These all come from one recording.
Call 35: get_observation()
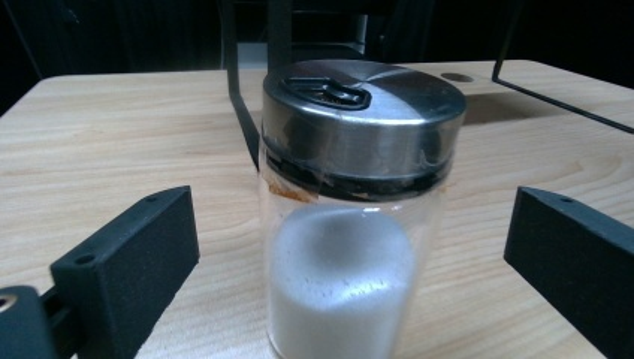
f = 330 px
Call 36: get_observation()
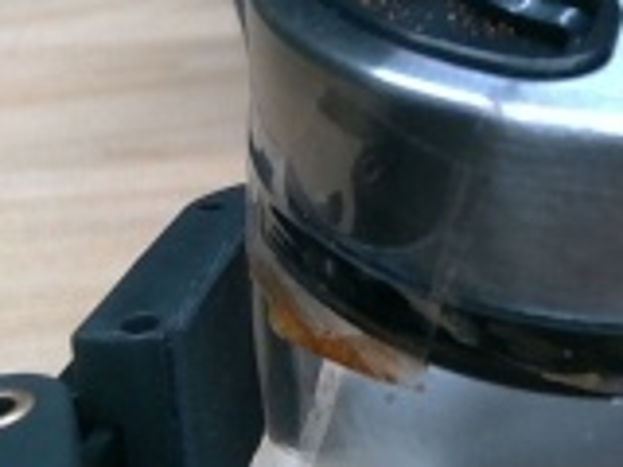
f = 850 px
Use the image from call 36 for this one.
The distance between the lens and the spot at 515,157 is 2.2 inches.
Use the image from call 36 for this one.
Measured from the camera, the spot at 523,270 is 2.4 inches away.
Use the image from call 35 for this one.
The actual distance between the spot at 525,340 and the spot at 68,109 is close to 18.3 inches.
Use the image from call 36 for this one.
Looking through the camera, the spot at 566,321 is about 2.4 inches away.
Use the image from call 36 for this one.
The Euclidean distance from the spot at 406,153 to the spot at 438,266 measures 0.4 inches.
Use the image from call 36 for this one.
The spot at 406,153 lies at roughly 2.4 inches from the camera.
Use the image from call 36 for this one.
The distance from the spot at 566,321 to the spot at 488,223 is 0.4 inches.
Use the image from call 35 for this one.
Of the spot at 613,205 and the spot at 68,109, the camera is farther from the spot at 68,109.
